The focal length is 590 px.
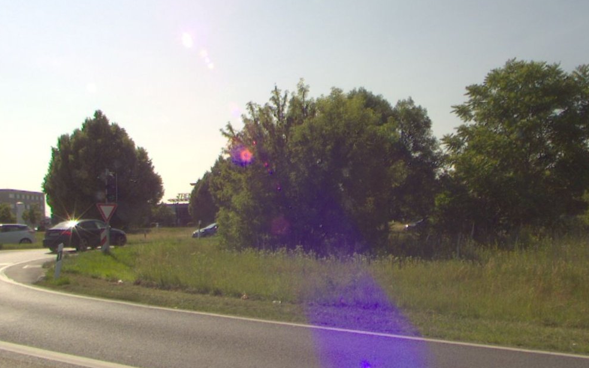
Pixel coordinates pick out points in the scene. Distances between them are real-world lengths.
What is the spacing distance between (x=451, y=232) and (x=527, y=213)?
3.92 meters

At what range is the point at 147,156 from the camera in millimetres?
51355

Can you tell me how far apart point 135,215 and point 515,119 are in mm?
31989

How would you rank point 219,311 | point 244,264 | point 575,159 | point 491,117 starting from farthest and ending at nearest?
1. point 491,117
2. point 575,159
3. point 244,264
4. point 219,311

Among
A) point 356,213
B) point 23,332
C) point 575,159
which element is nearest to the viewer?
point 23,332

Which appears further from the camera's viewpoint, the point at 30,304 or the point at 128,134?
the point at 128,134

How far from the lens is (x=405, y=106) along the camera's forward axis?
31215mm

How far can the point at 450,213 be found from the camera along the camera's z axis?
2853 centimetres

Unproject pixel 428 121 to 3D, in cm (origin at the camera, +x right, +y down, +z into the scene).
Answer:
(723, -318, 3195)

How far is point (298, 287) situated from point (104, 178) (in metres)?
37.8

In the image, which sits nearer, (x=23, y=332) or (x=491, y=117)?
(x=23, y=332)

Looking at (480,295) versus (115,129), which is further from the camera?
(115,129)

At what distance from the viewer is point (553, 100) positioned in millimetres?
29385

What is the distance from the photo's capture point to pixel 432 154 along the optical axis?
31.0 metres

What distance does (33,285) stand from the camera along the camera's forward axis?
1462 centimetres

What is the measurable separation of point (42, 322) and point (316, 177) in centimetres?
1583

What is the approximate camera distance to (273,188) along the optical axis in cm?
2472

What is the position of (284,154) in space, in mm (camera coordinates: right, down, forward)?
(-446, -1194, 25564)

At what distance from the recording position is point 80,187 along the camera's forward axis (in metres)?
47.7

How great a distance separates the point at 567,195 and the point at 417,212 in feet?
24.5

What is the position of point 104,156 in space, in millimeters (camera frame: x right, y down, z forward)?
(-15250, -2089, 47541)

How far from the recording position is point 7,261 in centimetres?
2128

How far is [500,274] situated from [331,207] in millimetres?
11783
